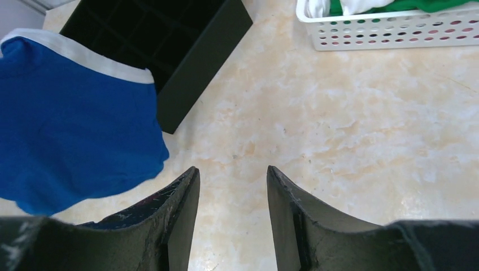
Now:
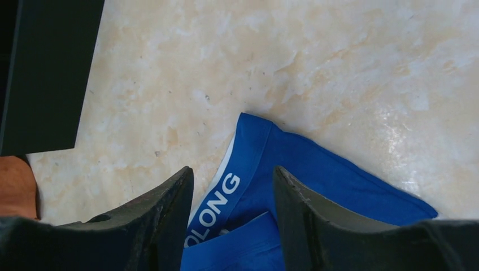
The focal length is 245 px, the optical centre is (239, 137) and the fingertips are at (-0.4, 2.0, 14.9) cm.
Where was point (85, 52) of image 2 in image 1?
[208, 75]
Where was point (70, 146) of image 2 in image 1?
[171, 132]
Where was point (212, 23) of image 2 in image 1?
[303, 86]
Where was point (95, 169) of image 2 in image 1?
[182, 153]
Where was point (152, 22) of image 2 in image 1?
[262, 72]
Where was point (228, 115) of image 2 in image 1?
[295, 146]
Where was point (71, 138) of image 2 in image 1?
[174, 127]
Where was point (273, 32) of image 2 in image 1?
[343, 104]
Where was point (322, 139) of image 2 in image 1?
[357, 181]
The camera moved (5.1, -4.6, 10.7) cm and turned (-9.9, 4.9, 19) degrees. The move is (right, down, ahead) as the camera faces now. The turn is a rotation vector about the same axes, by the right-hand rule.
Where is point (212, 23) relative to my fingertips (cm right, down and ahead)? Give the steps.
In image 1: (303, 86)
Lens distortion: small
Corrected for the turn = (303, 86) rotated by (9.9, -4.9, -19) degrees = (257, 26)
Disparity in x = 257 - 212 = 45 px
Pixels from centre = 257 - 239 = 18 px
Depth = (focal length * move right - pixels from centre * move ahead) / disparity = (245 * 5.1 - 18 * 10.7) / 45 = (1249.5 - 192.6) / 45 = 1056.9 / 45 = 23.5 cm
Right of the camera = (x - centre x) * depth / focal length = (212 - 239) * 23.5 / 245 = -2.6 cm
Down from the camera = (y - centre y) * depth / focal length = (23 - 137) * 23.5 / 245 = -10.9 cm
Offset = (right, down, depth) - fingertips = (-2.6, -10.9, 23.5) - (-0.4, 2.0, 14.9) = (-2.2, -12.9, 8.6) cm
Is that point where the fingertips would close? no
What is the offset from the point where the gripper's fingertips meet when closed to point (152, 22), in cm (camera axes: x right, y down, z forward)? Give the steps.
In image 1: (262, 72)
Lens distortion: small
Corrected for the turn = (262, 72) rotated by (9.9, -4.9, -19) degrees = (211, 24)
Disparity in x = 211 - 152 = 59 px
Pixels from centre = 211 - 239 = -28 px
Depth = (focal length * move right - pixels from centre * move ahead) / disparity = (245 * 5.1 - (-28) * 10.7) / 59 = (1249.5 - (-299.6)) / 59 = 1549.1 / 59 = 26.3 cm
Right of the camera: about -9.5 cm
Down from the camera: about -12.5 cm
Offset = (right, down, depth) - fingertips = (-9.5, -12.5, 26.3) - (-0.4, 2.0, 14.9) = (-9.1, -14.5, 11.4) cm
Is that point where the fingertips would close? no
